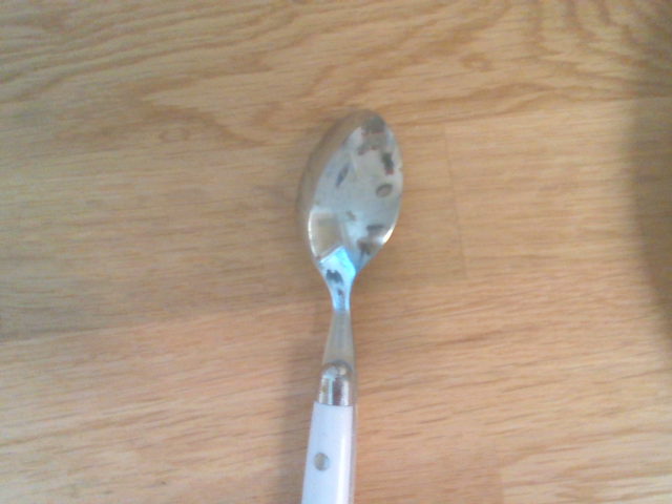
Operator: Tell me the distance between the white handle located at (330, 452) and the spot at (628, 275).
Robot: 110mm
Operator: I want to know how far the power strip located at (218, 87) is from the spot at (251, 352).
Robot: The camera can't see the power strip from here.
Operator: How far back from the lens is the spot at (7, 281)?
Robot: 199mm
